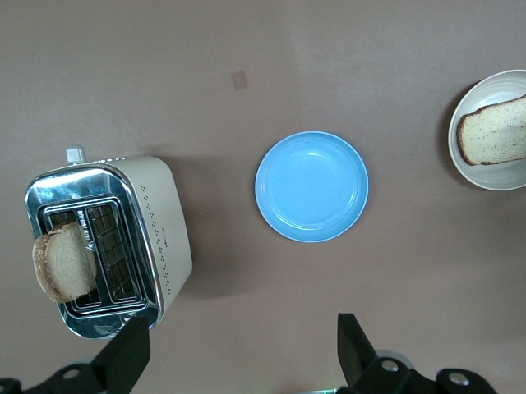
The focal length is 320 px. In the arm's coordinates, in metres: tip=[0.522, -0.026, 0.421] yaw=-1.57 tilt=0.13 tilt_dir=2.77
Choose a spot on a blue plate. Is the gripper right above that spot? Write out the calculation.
Blue plate: pixel (311, 178)
Spot straight below the gripper: (271, 185)
Gap right in the image ~ 0.071 m
Gap up in the image ~ 0.011 m
Image right, in the arm's axes = (cos(yaw), sin(yaw)) = (cos(-1.57), sin(-1.57)) = (0.001, -1.000)
Image up, in the arm's axes = (-sin(yaw), cos(yaw)) = (1.000, 0.001)
Move = gap right * image right + gap up * image up = 0.071 * (0.001, -1.000) + 0.011 * (1.000, 0.001) = (0.011, -0.071) m
Goal = tip + move = (0.522, -0.026) + (0.011, -0.071) = (0.533, -0.097) m
Distance to move = sqrt(0.011**2 + (-0.071)**2) = 0.072 m
Lined up (within 0.02 m)? 0.072 >= 0.02, so no
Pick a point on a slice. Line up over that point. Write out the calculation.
Slice: pixel (64, 264)
Spot straight below the gripper: (271, 185)
Gap right in the image ~ -0.263 m
Gap up in the image ~ -0.068 m
Image right, in the arm's axes = (cos(yaw), sin(yaw)) = (cos(-1.57), sin(-1.57)) = (0.001, -1.000)
Image up, in the arm's axes = (-sin(yaw), cos(yaw)) = (1.000, 0.001)
Move = gap right * image right + gap up * image up = -0.263 * (0.001, -1.000) + (-0.068) * (1.000, 0.001) = (-0.068, 0.263) m
Goal = tip + move = (0.522, -0.026) + (-0.068, 0.263) = (0.454, 0.237) m
Distance to move = sqrt((-0.068)**2 + 0.263**2) = 0.272 m
Already lined up (within 0.02 m)? 0.272 >= 0.02, so no
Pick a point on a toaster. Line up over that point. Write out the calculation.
Toaster: pixel (123, 201)
Spot straight below the gripper: (271, 185)
Gap right in the image ~ -0.187 m
Gap up in the image ~ 0.010 m (measured parallel to the ground, though from here the point appears below the landing spot)
Image right, in the arm's axes = (cos(yaw), sin(yaw)) = (cos(-1.57), sin(-1.57)) = (0.001, -1.000)
Image up, in the arm's axes = (-sin(yaw), cos(yaw)) = (1.000, 0.001)
Move = gap right * image right + gap up * image up = -0.187 * (0.001, -1.000) + 0.010 * (1.000, 0.001) = (0.010, 0.187) m
Goal = tip + move = (0.522, -0.026) + (0.010, 0.187) = (0.532, 0.161) m
Distance to move = sqrt(0.010**2 + 0.187**2) = 0.187 m
Already lined up (within 0.02 m)? 0.187 >= 0.02, so no
